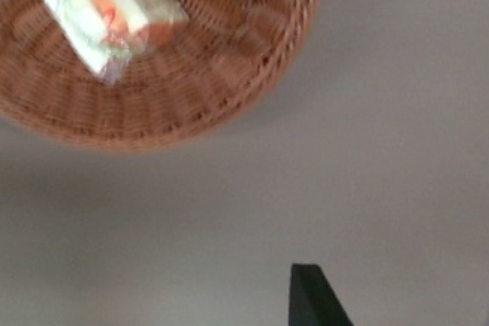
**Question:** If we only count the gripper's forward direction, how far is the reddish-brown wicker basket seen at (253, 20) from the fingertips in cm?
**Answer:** About 29.2 cm.

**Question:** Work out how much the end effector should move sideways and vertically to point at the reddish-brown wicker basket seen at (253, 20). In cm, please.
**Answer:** 8.0 cm right / 5.5 cm up.

